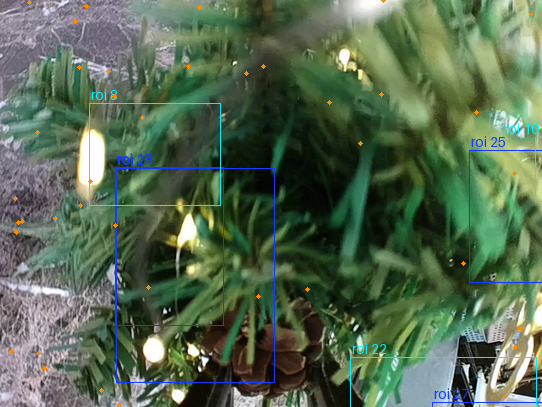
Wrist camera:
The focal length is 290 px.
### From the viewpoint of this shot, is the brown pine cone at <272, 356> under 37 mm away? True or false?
false

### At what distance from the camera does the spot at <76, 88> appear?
approx. 77 mm

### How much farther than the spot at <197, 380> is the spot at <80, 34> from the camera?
approx. 173 mm

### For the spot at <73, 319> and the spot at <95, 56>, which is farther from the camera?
the spot at <95, 56>

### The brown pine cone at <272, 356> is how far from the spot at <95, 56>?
approx. 324 mm

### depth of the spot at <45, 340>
approx. 154 mm

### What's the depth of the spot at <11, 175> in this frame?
approx. 170 mm

